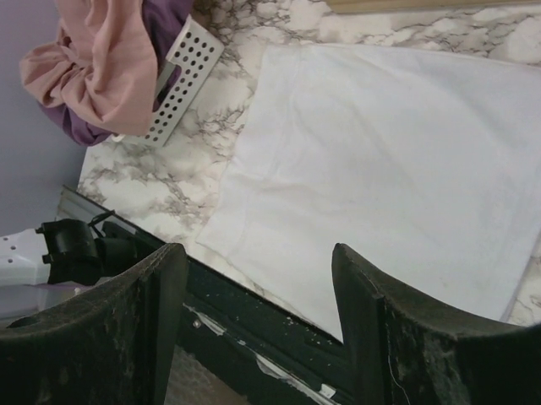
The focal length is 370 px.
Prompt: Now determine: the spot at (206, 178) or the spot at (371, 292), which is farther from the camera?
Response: The spot at (206, 178)

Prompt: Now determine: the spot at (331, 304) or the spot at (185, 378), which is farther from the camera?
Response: The spot at (185, 378)

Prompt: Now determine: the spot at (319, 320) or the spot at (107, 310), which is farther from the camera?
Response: The spot at (319, 320)

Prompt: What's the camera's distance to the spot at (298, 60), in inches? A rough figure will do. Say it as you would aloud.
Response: Eighteen inches

